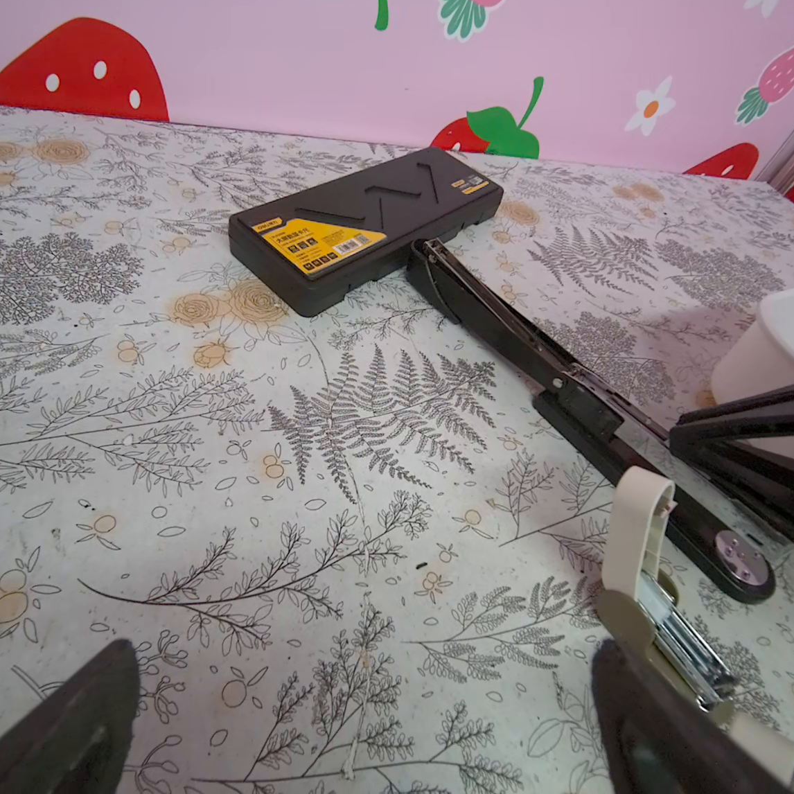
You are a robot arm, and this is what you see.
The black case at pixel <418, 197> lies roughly 364 mm from the fingertips.
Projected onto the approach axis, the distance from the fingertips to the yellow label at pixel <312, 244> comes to 270 mm.
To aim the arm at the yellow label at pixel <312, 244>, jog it 35 mm to the left and 33 mm up.
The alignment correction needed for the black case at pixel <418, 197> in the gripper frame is 46 mm to the right and 53 mm up.
